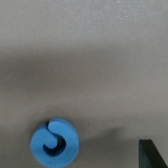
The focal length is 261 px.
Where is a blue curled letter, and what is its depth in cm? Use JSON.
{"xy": [54, 142], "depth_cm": 17.3}
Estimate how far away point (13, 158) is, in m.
0.187
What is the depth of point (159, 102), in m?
0.185
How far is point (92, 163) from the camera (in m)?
0.189
